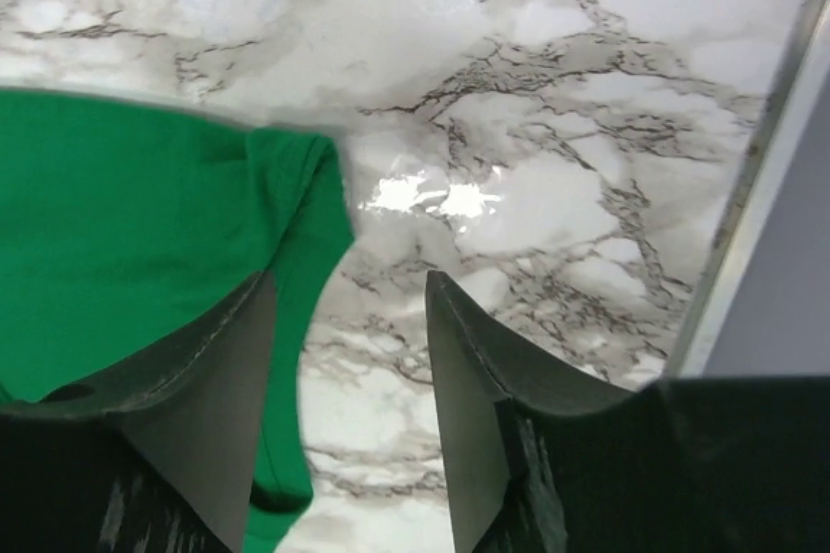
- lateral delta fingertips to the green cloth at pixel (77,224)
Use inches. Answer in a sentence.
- The lateral offset of the green cloth at pixel (77,224) from the gripper fingertips is 4.0 inches left.
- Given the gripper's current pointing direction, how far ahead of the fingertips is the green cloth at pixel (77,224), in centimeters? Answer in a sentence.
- Moving straight along its axis, the tool tip reaches the level of the green cloth at pixel (77,224) after 4.8 centimeters.
